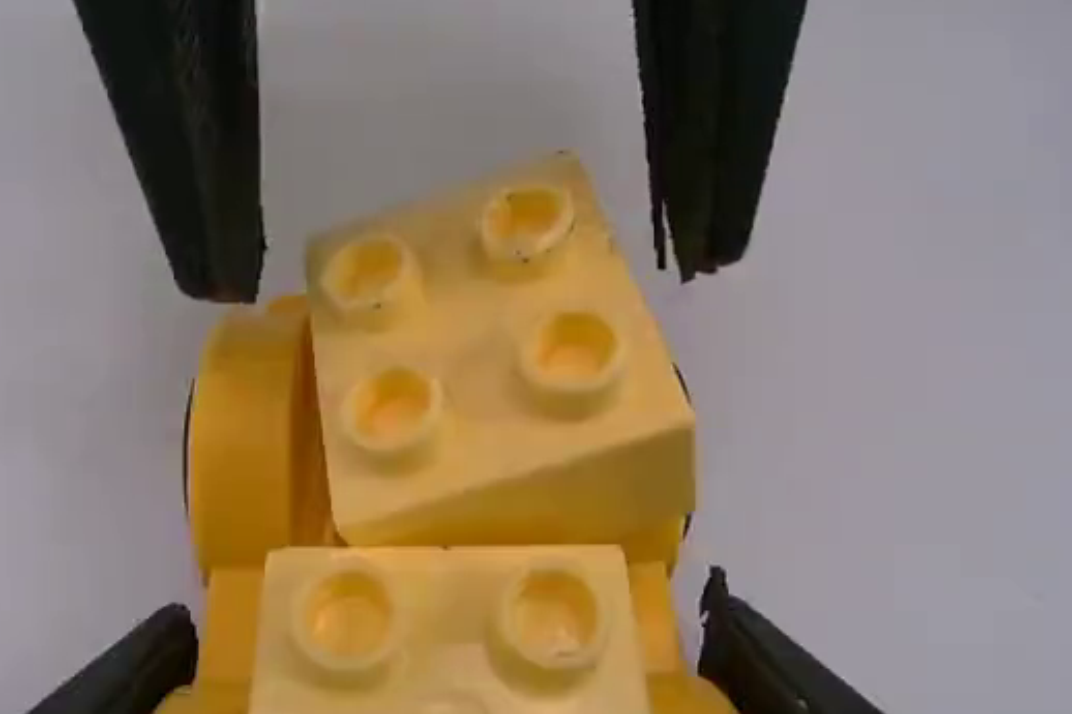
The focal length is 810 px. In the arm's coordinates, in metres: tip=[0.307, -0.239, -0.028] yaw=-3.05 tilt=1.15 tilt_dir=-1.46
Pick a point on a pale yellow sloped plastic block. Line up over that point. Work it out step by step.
Pale yellow sloped plastic block: pixel (514, 491)
Where the gripper would land: (452, 646)
Error right in the picture ≈ 0.006 m
Error up in the picture ≈ 0.002 m
Picture right, in the arm's axes = (cos(yaw), sin(yaw)) = (cos(-3.05), sin(-3.05)) = (-0.996, -0.091)
Picture up, in the arm's axes = (-sin(yaw), cos(yaw)) = (0.091, -0.996)
Move = error right × picture right + error up × picture up = 0.006 × (-0.996, -0.091) + 0.002 × (0.091, -0.996) = (-0.006, -0.003) m
Target = tip + move = (0.307, -0.239) + (-0.006, -0.003) = (0.301, -0.242) m
Distance to move = √((-0.006)² + (-0.003)²) = 0.007 m
Lined up before the move (within 0.02 m)? 0.007 < 0.02, so yes
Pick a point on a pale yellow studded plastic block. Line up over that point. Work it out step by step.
Pale yellow studded plastic block: pixel (452, 646)
Where the gripper would land: (452, 646)
Error right in the picture ≈ 0.001 m
Error up in the picture ≈ -0.010 m
Picture right, in the arm's axes = (cos(yaw), sin(yaw)) = (cos(-3.05), sin(-3.05)) = (-0.996, -0.091)
Picture up, in the arm's axes = (-sin(yaw), cos(yaw)) = (0.091, -0.996)
Move = error right × picture right + error up × picture up = 0.001 × (-0.996, -0.091) + (-0.010) × (0.091, -0.996) = (-0.002, 0.010) m
Target = tip + move = (0.307, -0.239) + (-0.002, 0.010) = (0.305, -0.229) m
Distance to move = √((-0.002)² + 0.010²) = 0.010 m
Lined up before the move (within 0.02 m)? 0.010 < 0.02, so yes
